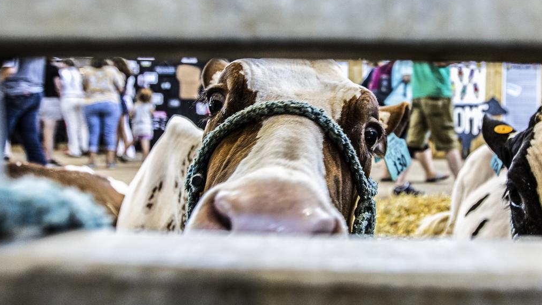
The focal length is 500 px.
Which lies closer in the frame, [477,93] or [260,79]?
[260,79]

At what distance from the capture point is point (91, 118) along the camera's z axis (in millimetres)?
8794

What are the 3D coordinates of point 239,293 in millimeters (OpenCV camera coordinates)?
(-29, 128, 458)

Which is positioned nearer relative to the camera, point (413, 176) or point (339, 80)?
point (339, 80)

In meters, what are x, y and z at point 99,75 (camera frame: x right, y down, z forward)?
(-2.90, -1.29, 8.55)

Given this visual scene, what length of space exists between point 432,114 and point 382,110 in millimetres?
3342

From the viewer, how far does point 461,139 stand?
10177 mm

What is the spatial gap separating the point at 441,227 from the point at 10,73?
14.5 feet

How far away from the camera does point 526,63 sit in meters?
0.54

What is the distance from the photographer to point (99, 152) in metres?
12.8

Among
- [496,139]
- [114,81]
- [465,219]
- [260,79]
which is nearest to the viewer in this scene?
[260,79]

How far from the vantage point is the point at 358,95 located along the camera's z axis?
204cm

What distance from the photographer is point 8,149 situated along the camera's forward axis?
10.5 m

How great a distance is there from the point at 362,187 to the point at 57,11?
1.40 m

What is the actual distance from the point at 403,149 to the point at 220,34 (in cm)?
289

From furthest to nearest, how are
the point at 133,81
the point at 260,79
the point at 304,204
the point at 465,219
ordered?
the point at 133,81 > the point at 465,219 > the point at 260,79 > the point at 304,204

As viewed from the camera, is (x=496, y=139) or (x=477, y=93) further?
(x=477, y=93)

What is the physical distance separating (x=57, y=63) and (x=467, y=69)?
8.53m

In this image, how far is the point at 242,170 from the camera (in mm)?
1452

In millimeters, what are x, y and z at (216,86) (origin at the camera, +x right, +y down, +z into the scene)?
(-232, -279, 2134)

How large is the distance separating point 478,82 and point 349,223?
32.4 ft

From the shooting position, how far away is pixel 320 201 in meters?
1.22

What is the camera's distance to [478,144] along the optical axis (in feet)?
34.0
